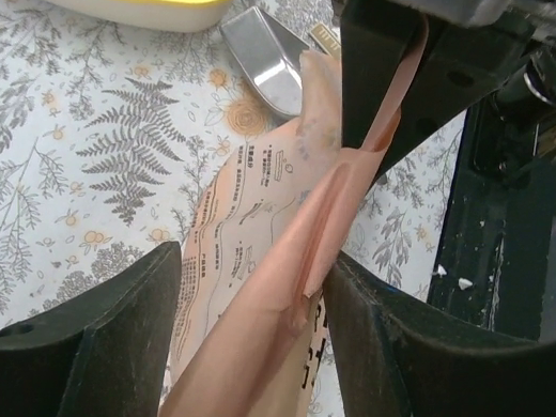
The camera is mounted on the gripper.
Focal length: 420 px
**Question:** What's the front-to-back distance from the surface at column 106, row 289 to the surface at column 211, row 2, relative to the camera?
**Answer:** 28.1 centimetres

**Question:** What's the front-to-back distance from the surface at column 9, row 232 to the surface at column 212, row 118, relative to the camera?
**Answer:** 7.2 centimetres

**Question:** What's the front-to-back distance from the surface at column 475, row 372 to the surface at column 63, row 188, relative to the camera?
**Answer:** 33.3 centimetres

**Question:** What distance is the surface at column 49, row 206 from the camera at?
**Answer:** 37.5 centimetres

**Question:** How much distance lies between the surface at column 9, row 232 and the surface at column 475, row 372, point to point?
**Answer:** 40.9 centimetres

